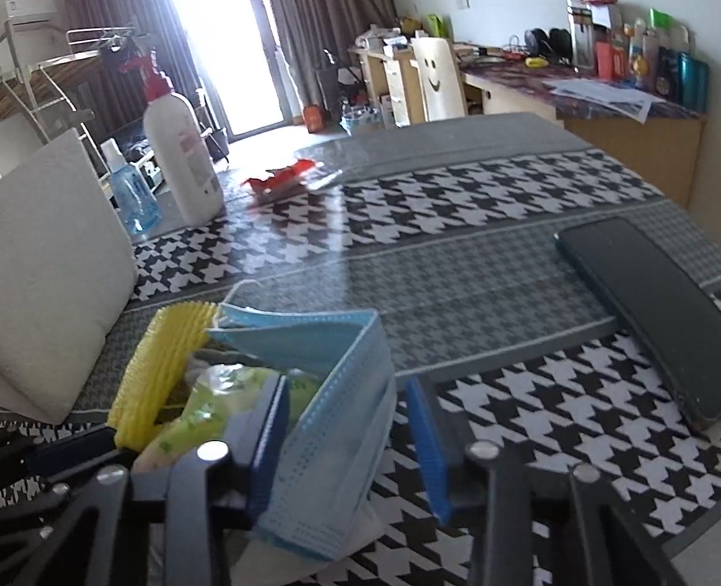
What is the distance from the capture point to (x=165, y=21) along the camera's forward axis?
92.30 inches

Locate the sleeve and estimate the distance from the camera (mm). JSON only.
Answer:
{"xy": [155, 372], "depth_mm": 157}

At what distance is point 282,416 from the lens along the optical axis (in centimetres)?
10.0

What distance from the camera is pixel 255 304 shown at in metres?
0.236

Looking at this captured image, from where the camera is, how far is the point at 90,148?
1.511m

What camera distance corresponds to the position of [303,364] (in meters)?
0.156

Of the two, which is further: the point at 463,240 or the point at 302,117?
the point at 302,117

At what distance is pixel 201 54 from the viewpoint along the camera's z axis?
9.208 feet

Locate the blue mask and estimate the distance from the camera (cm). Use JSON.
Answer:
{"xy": [329, 408], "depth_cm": 10.7}

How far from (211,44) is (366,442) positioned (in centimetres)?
402.6

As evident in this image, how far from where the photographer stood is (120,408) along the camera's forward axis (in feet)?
0.480

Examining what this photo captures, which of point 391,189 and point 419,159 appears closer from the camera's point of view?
point 391,189

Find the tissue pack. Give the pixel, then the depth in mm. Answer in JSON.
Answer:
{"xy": [212, 401], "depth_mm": 125}

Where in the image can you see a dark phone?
(654, 315)

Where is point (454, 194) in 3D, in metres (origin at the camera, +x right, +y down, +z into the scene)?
(0.083, -0.086, 0.295)

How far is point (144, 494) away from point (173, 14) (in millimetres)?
4029

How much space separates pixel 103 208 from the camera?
0.236 meters

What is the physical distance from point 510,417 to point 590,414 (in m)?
0.041

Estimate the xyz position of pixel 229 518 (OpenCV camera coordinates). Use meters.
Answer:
(-0.029, 0.051, 0.064)

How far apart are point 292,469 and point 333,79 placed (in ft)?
10.799

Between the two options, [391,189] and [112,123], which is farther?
[112,123]
